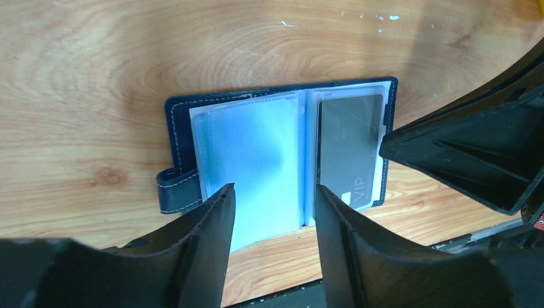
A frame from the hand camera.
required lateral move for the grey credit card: right
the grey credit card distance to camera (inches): 7
